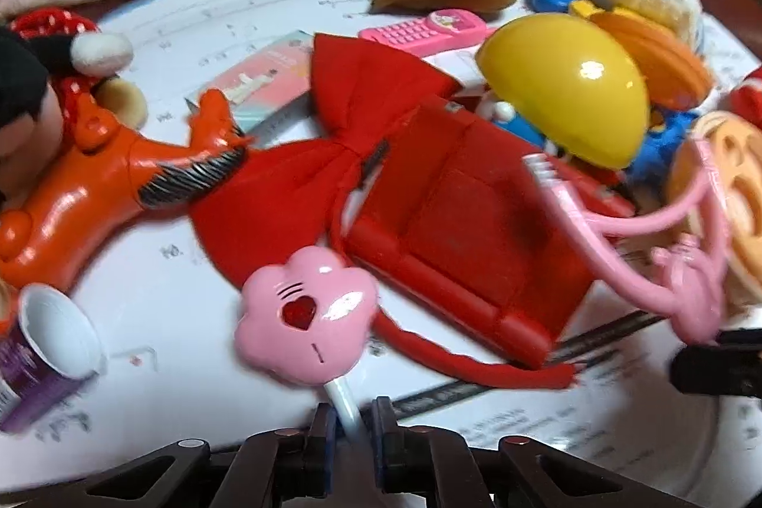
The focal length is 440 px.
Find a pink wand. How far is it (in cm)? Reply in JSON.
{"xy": [304, 325], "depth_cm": 15.8}
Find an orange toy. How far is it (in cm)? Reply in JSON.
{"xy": [114, 174], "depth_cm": 18.1}
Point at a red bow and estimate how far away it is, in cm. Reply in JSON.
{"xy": [288, 195], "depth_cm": 19.2}
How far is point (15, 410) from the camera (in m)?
0.153
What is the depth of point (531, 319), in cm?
16.4
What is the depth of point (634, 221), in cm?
13.6
